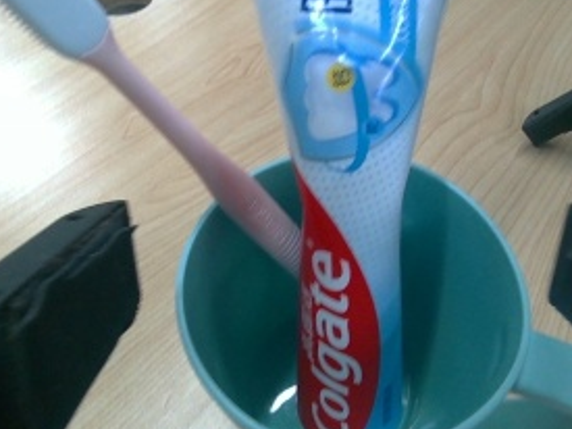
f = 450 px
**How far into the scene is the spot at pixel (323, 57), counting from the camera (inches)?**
3.7 in.

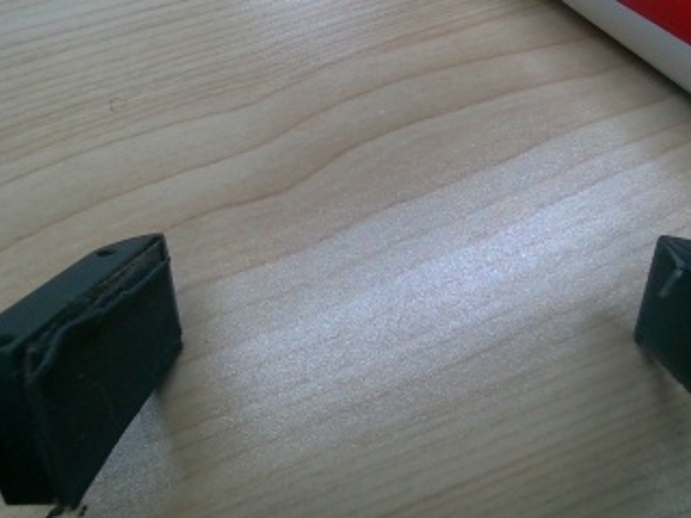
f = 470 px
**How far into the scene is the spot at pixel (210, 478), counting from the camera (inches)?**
3.5 in.

